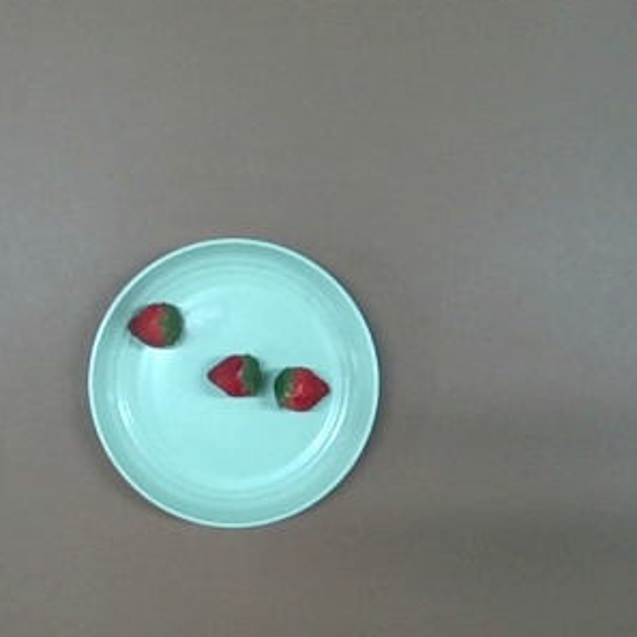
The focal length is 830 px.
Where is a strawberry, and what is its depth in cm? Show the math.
Position in the image: (234, 374)
Edge pixels: (206, 375), (260, 375)
Size in pixels = 260 - 206 = 54 px
Real size ~ 3.7 cm
Distance from the camera = focal length * real size / size in pixels = 830 * 3.7 / 54 = 56.9 cm
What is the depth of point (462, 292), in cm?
58.7
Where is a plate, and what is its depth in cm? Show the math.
Position in the image: (230, 462)
Edge pixels: (89, 382), (378, 382)
Size in pixels = 378 - 89 = 289 px
Real size ~ 20.0 cm
Distance from the camera = focal length * real size / size in pixels = 830 * 20.0 / 289 = 57.4 cm
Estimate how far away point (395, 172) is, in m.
0.581
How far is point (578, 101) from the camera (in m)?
0.573
